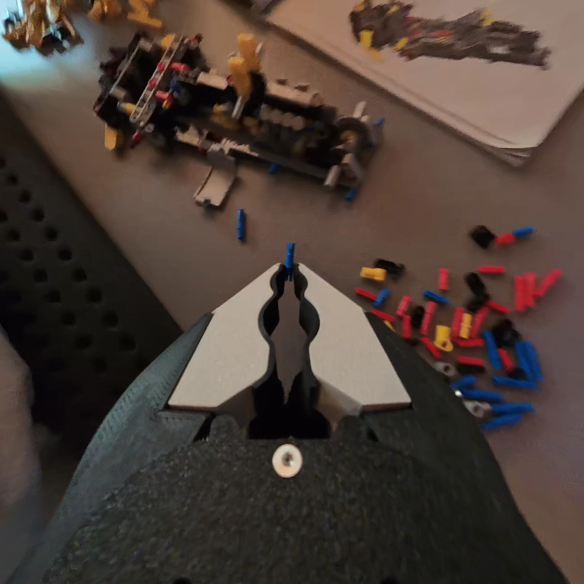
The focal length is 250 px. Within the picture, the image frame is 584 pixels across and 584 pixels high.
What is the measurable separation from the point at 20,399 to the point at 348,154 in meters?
0.269

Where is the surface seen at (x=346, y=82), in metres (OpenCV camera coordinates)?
(0.047, -0.180, 0.210)

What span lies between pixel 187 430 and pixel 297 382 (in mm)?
121

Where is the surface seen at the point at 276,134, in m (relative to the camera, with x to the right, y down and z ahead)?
(-0.013, -0.124, 0.193)

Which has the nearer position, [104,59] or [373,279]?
[373,279]

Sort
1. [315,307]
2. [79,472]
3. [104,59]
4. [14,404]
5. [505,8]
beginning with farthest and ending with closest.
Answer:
[104,59], [505,8], [14,404], [315,307], [79,472]

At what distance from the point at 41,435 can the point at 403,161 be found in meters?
0.343

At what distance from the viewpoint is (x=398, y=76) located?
0.204 meters

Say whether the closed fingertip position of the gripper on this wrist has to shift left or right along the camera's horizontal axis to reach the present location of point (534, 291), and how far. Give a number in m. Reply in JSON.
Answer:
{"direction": "right", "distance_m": 0.165}

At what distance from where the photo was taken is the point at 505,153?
0.184m

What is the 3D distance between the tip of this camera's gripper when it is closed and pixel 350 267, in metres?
0.054

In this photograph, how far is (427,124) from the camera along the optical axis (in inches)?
7.73

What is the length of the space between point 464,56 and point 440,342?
9.23 inches

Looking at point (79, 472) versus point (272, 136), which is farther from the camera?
point (272, 136)

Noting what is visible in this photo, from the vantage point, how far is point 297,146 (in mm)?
196

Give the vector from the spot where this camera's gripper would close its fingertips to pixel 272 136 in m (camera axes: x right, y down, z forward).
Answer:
(-0.015, -0.107, 0.040)

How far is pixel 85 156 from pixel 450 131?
1.026ft

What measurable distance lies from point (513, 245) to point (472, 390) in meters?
0.107

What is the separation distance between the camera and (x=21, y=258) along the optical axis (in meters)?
0.186

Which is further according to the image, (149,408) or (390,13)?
(390,13)

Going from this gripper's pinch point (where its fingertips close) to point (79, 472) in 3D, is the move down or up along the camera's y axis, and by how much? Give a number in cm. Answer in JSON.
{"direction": "down", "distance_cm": 5.4}

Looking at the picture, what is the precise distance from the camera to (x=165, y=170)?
21.2 centimetres

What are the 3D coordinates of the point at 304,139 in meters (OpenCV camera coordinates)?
(0.009, -0.116, 0.186)

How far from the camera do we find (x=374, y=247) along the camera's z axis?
184mm

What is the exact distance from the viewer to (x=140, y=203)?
20.9 cm

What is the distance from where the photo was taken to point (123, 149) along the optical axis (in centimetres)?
21.9

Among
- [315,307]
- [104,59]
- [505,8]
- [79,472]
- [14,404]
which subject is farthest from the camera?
[104,59]
